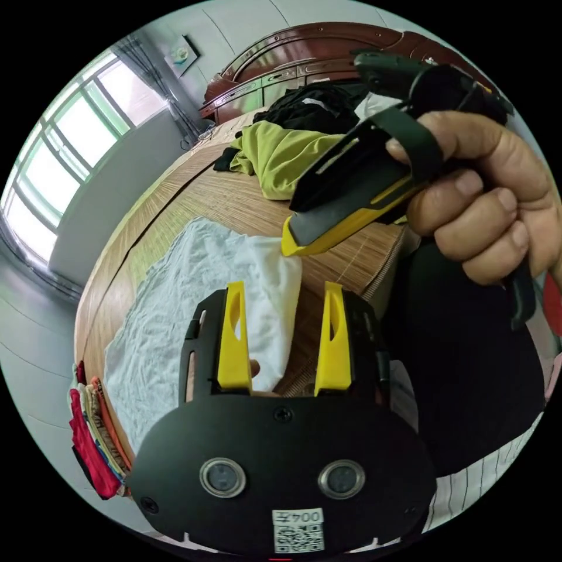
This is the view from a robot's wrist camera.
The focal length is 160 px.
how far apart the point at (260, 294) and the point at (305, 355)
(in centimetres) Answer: about 12.0 cm
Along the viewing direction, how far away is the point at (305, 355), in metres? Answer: about 0.228 m
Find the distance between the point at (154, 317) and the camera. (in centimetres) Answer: about 35.0 cm
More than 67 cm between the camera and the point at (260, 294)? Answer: no
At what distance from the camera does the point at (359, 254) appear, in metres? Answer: about 0.256 m
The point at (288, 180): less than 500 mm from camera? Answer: yes
